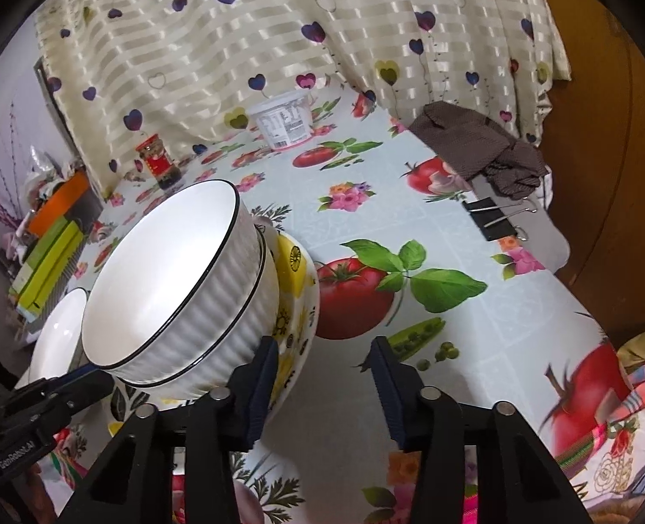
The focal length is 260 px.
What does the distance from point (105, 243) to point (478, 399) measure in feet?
2.368

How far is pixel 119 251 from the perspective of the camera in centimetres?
13.8

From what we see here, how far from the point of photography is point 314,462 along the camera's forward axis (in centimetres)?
10.7

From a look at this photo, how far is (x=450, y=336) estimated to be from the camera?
13.4 centimetres

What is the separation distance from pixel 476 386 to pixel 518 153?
56.7 centimetres

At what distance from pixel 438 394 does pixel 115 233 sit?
2.252 feet

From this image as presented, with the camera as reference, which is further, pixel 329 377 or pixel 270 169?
pixel 270 169

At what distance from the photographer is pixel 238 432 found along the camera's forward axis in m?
0.059

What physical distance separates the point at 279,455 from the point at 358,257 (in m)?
0.148

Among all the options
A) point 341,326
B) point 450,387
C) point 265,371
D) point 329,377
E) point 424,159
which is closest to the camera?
point 265,371

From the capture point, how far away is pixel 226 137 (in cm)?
63.8

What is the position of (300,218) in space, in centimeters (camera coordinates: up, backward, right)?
(4.3, -25.8, -2.2)

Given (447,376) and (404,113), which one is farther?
(404,113)

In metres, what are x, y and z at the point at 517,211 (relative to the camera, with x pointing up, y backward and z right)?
(0.117, -0.443, 0.423)

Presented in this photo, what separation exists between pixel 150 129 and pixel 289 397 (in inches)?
29.92

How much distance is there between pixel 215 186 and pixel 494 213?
21.4 cm

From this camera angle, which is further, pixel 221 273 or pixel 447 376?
pixel 447 376

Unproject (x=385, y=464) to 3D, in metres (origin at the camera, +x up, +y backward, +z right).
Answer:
(-0.098, -0.096, 0.031)

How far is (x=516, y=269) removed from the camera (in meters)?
0.144

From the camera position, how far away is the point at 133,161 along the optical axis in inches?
23.88

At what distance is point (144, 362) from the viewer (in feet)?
0.237

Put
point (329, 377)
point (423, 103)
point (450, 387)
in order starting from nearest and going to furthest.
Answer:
point (450, 387), point (329, 377), point (423, 103)

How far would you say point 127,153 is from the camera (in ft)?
1.902
